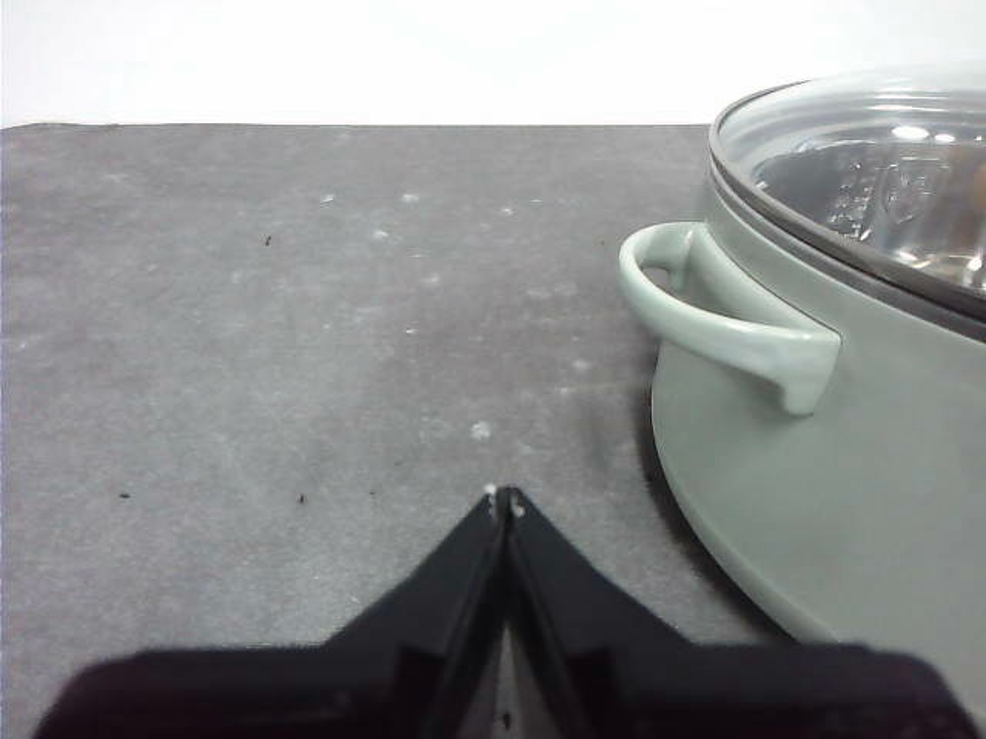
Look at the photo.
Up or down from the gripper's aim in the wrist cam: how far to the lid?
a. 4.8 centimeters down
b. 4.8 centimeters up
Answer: b
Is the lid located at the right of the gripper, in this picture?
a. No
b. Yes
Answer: b
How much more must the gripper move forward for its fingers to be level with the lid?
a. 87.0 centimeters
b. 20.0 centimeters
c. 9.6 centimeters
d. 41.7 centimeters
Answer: b
